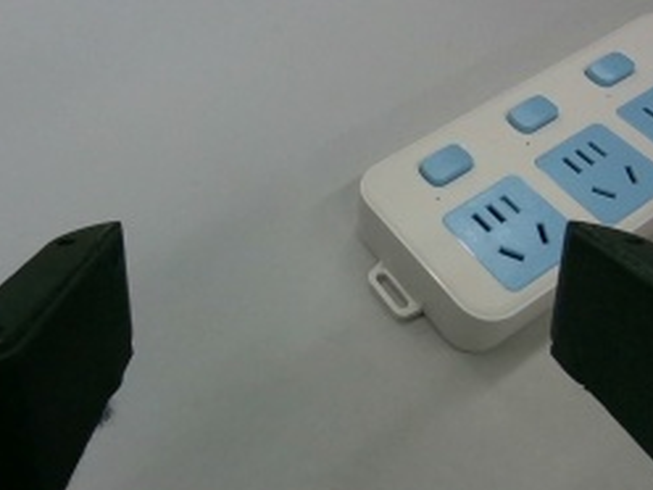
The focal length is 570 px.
Q1. How far should the jaws open to grab the socket at 606,175 (cm)?
A1. 3 centimetres

Q2. Say the depth of the light-blue button at 612,67. (Unit: cm)
A2. 22 centimetres

